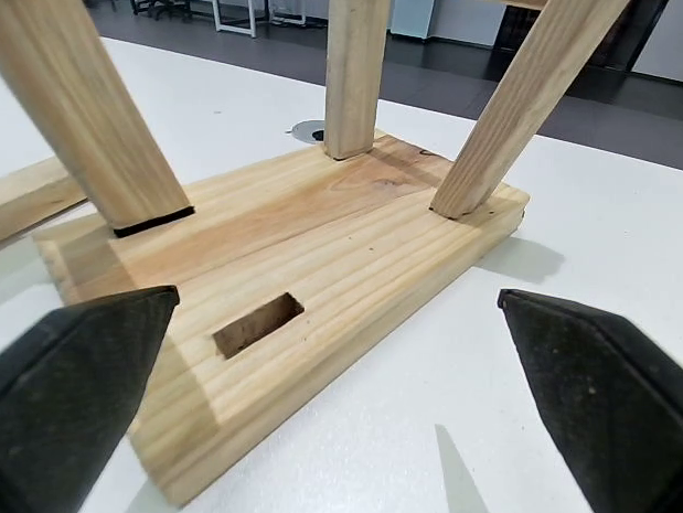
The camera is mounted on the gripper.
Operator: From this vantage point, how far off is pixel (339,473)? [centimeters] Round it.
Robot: 12 cm.
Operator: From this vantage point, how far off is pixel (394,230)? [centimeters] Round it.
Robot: 19 cm.
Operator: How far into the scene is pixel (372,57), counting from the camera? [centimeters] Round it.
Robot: 23 cm.
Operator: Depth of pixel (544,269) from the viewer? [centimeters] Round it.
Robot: 21 cm.
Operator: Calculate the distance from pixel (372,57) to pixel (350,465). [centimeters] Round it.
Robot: 23 cm.
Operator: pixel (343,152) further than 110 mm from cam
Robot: Yes.
